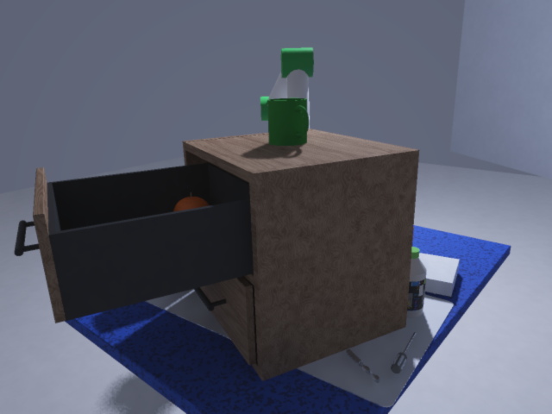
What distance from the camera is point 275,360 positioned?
0.68m

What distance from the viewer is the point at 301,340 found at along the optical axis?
0.70m

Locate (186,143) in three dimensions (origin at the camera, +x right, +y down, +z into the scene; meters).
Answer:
(-0.178, -0.127, 0.851)

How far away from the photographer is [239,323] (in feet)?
2.31

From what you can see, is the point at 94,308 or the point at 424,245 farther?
the point at 424,245

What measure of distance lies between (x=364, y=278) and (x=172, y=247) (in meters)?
0.33

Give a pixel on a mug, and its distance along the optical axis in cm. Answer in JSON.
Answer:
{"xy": [287, 122], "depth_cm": 77.4}

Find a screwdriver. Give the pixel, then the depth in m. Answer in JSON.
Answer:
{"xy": [401, 358], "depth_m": 0.701}

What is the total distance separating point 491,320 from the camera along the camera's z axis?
202.1 centimetres

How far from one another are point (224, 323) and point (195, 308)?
0.467 feet

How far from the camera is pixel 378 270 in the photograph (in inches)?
29.10

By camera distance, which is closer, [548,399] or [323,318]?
[323,318]

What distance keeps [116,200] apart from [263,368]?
1.355 ft

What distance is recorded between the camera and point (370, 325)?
767 millimetres

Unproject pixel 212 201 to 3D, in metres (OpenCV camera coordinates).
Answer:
(-0.132, -0.012, 0.888)

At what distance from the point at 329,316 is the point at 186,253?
273 mm

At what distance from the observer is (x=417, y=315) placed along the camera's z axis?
84.4 cm

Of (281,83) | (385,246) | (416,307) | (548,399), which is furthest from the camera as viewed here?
(548,399)

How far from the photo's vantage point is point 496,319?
6.650 feet
